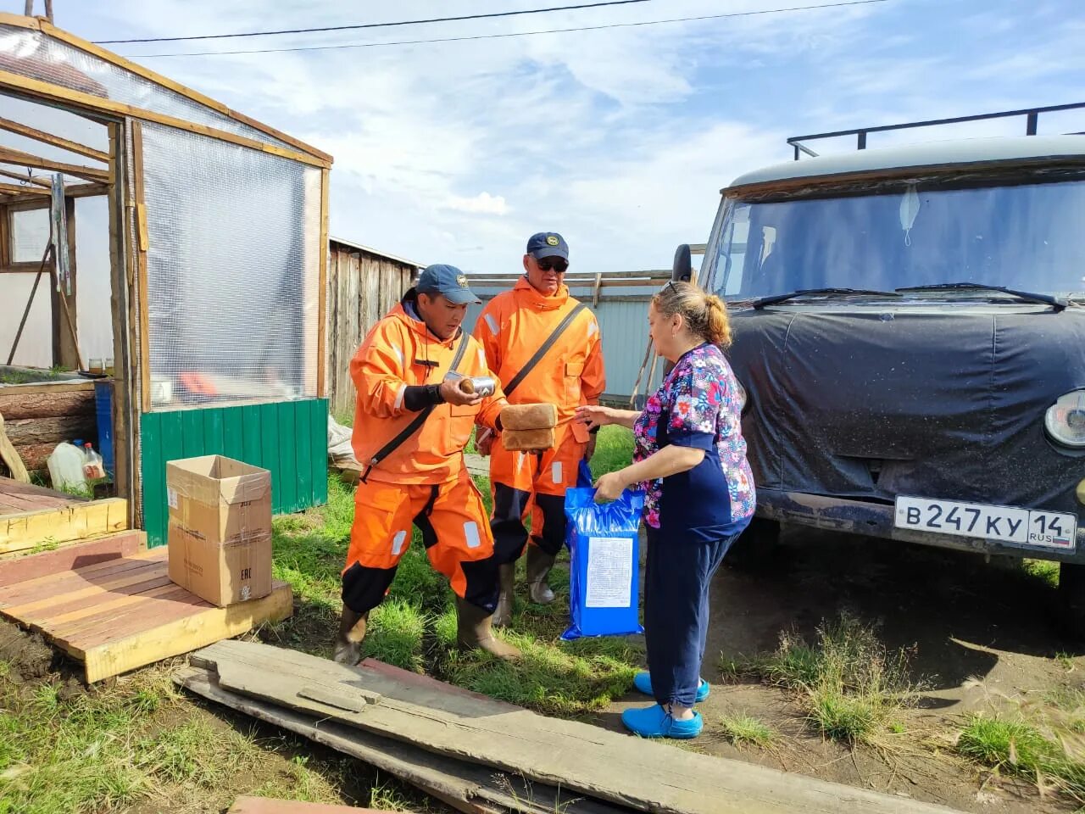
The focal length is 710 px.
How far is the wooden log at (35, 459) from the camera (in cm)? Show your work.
Opposite edges: (14, 446), (55, 446)
Actual size ≈ 37.3 cm
Size in the image = 55 - 14 = 41 px
Distance from the camera = focal length × actual size / size in the image = 710 × 37.3 / 41 = 645.9 cm
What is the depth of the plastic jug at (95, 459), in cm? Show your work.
Opposite edges: (87, 442), (97, 481)
Actual size ≈ 35.5 cm
Size in the image = √((97 - 87)² + (481 - 442)²) = 40 px
Distance from the camera = focal length × actual size / size in the image = 710 × 35.5 / 40 = 630.1 cm
